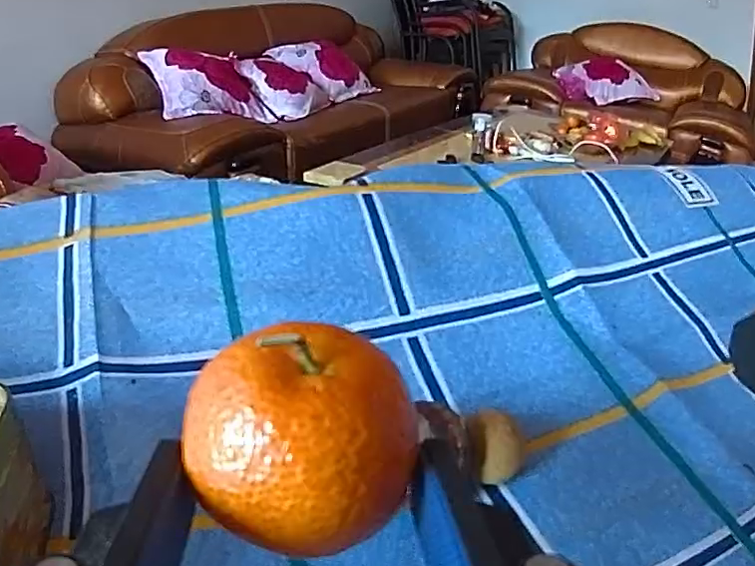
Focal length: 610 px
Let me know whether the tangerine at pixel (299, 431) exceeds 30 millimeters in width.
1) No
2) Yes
2)
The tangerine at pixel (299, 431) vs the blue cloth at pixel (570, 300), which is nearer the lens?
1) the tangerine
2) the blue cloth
1)
